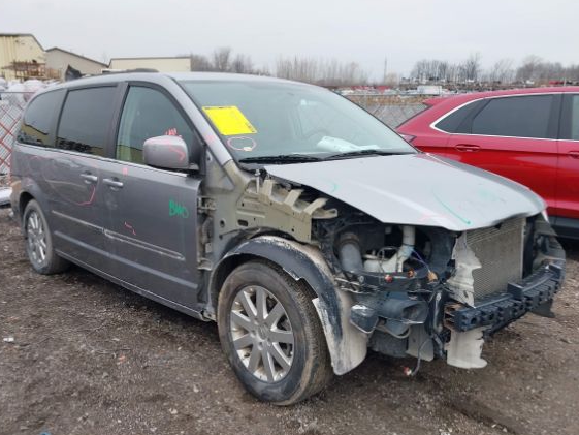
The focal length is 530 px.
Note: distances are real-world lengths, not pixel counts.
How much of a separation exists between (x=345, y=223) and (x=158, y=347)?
5.45 feet

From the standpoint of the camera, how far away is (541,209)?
3036 mm

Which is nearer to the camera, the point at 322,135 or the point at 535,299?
the point at 535,299

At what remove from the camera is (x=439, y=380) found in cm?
311

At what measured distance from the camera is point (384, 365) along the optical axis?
3284 millimetres

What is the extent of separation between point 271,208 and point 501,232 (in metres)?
1.20

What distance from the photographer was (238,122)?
323 centimetres

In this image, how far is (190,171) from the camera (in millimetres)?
3103

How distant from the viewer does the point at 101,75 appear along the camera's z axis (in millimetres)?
4331

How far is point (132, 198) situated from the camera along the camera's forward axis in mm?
3497

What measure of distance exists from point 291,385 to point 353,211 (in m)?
0.93

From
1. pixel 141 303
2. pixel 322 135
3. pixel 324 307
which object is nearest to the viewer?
pixel 324 307

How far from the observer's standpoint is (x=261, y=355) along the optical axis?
284 cm

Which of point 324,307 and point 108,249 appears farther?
point 108,249

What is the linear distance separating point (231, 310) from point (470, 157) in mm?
3605

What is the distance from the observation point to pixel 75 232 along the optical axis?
4.25 metres

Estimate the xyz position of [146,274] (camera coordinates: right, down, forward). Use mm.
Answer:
(-961, 380, 3546)

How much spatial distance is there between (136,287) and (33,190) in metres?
1.82

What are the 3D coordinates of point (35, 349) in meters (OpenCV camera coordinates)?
(-1.67, 0.87, 3.47)

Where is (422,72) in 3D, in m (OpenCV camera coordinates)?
(8.53, -9.26, 34.12)

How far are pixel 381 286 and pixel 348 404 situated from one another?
0.83 meters

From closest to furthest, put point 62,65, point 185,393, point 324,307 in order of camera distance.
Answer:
point 324,307
point 185,393
point 62,65

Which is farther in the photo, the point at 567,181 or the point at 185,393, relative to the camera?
the point at 567,181
